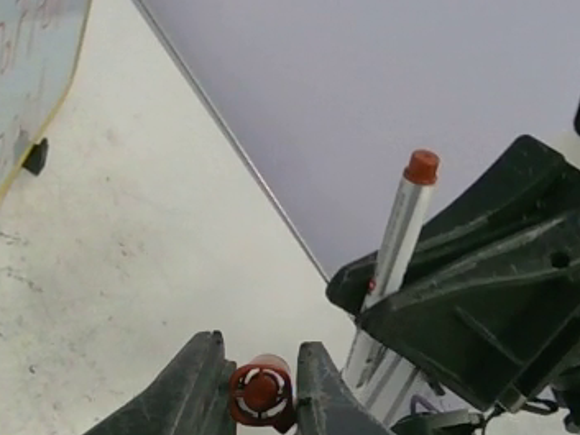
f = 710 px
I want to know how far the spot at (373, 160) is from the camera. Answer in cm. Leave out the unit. 83.3
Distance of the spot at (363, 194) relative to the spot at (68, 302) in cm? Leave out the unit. 42.7
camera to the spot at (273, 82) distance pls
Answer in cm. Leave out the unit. 85.8
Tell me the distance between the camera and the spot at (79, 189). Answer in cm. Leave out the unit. 58.8
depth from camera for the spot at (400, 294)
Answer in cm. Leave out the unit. 23.5
